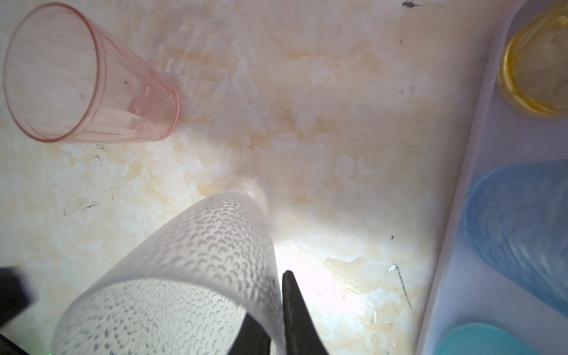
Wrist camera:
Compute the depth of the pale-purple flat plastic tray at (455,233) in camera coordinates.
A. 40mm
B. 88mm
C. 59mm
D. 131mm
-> D. 131mm
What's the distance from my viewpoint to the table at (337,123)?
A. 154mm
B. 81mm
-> A. 154mm
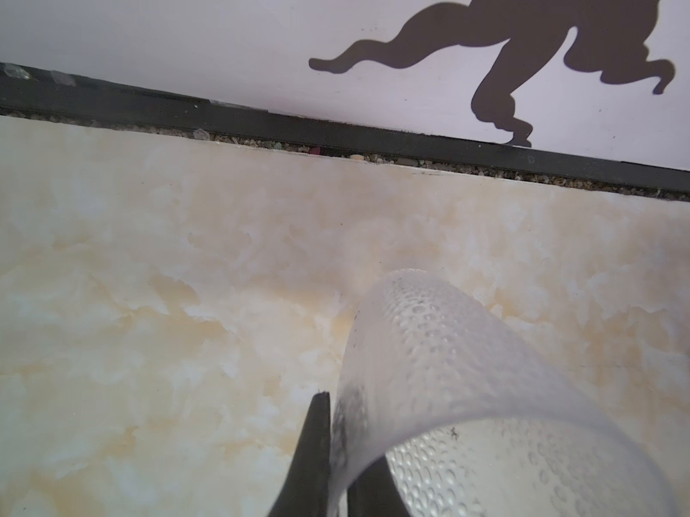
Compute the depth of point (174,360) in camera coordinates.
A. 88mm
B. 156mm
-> B. 156mm
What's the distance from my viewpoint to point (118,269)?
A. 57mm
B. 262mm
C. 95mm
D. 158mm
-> D. 158mm
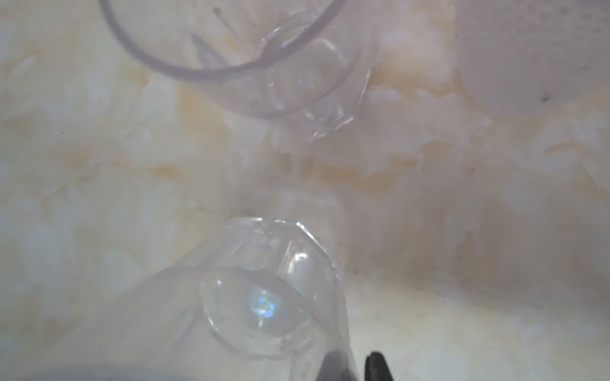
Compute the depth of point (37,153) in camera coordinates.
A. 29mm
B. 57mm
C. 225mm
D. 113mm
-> C. 225mm
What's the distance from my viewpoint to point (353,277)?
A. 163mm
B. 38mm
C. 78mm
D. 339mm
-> A. 163mm
